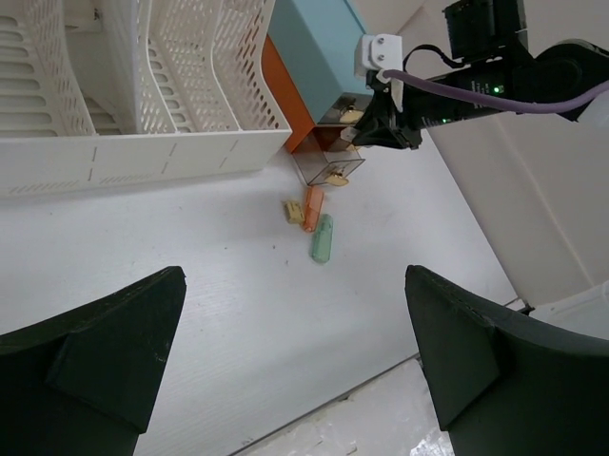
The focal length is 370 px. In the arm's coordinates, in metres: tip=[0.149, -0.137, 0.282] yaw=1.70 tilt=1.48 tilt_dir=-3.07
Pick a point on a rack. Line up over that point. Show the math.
Rack: pixel (150, 119)
Going straight down, the gripper lands at: (146, 387)
Error right in the picture ≈ -0.068 m
Error up in the picture ≈ 0.277 m
Picture right, in the arm's axes = (cos(yaw), sin(yaw)) = (cos(1.70), sin(1.70)) = (-0.129, 0.992)
Picture up, in the arm's axes = (-sin(yaw), cos(yaw)) = (-0.992, -0.129)
Move = error right × picture right + error up × picture up = -0.068 × (-0.129, 0.992) + 0.277 × (-0.992, -0.129) = (-0.266, -0.103) m
Goal = tip + move = (0.149, -0.137) + (-0.266, -0.103) = (-0.117, -0.240) m
Length of the move = √((-0.266)² + (-0.103)²) = 0.285 m
Lined up before moving (within 0.02 m)? 0.285 ≥ 0.02, so no
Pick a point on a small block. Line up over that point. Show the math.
Small block: pixel (292, 206)
Going straight down, the gripper lands at: (146, 387)
Error right in the picture ≈ 0.146 m
Error up in the picture ≈ 0.260 m
Picture right, in the arm's axes = (cos(yaw), sin(yaw)) = (cos(1.70), sin(1.70)) = (-0.129, 0.992)
Picture up, in the arm's axes = (-sin(yaw), cos(yaw)) = (-0.992, -0.129)
Move = error right × picture right + error up × picture up = 0.146 × (-0.129, 0.992) + 0.260 × (-0.992, -0.129) = (-0.277, 0.111) m
Goal = tip + move = (0.149, -0.137) + (-0.277, 0.111) = (-0.128, -0.026) m
Length of the move = √((-0.277)² + 0.111²) = 0.298 m
Lined up before moving (within 0.02 m)? 0.298 ≥ 0.02, so no
